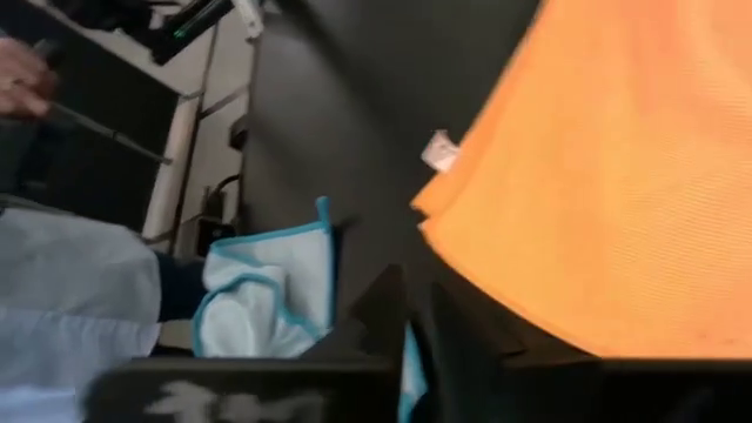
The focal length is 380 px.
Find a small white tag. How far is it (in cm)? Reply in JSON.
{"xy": [440, 153], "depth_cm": 27.7}
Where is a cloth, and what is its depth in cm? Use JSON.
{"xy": [264, 315], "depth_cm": 27.5}
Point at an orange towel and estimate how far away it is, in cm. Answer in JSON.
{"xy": [585, 209], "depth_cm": 20.7}
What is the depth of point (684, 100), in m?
0.199
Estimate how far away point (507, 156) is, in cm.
24.0
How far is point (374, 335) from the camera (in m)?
0.064
